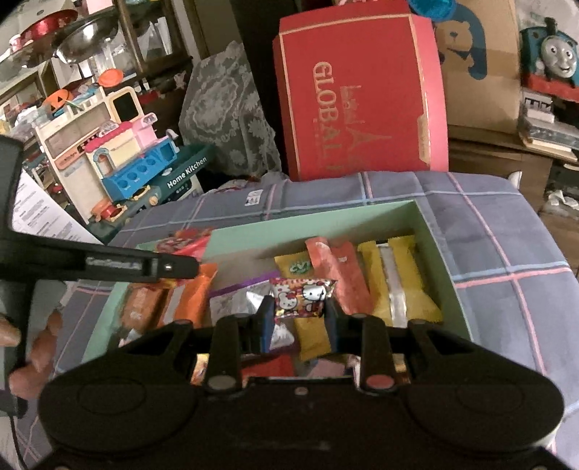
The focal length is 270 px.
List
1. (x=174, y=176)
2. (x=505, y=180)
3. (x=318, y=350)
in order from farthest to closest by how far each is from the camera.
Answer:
1. (x=174, y=176)
2. (x=505, y=180)
3. (x=318, y=350)

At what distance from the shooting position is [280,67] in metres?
0.488

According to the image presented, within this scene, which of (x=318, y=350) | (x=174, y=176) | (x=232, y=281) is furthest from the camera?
(x=174, y=176)

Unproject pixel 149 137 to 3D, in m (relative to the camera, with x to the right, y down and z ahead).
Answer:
(-0.565, -0.376, 0.848)

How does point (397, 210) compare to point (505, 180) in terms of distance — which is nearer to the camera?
point (397, 210)

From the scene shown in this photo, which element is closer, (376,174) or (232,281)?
(232,281)

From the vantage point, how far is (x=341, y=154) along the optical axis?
0.523 metres

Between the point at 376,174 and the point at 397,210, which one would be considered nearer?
the point at 397,210

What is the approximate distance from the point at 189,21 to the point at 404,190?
1360 mm

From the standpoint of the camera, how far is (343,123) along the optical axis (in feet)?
1.620

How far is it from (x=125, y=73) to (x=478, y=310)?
1338mm

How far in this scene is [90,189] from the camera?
2.427 feet

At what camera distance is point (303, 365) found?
0.224 metres

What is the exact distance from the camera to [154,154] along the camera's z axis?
32.62 inches

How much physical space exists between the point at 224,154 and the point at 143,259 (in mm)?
957

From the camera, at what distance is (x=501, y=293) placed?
8.79 inches

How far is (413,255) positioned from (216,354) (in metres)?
0.248

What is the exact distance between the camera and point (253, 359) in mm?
224

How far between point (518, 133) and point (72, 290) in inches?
43.39

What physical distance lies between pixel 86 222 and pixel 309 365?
0.923 metres

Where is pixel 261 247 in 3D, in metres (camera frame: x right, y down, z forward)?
(-0.048, 0.012, 0.332)

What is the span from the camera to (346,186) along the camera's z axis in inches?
17.04

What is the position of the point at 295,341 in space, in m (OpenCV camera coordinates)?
(-0.005, 0.097, 0.240)
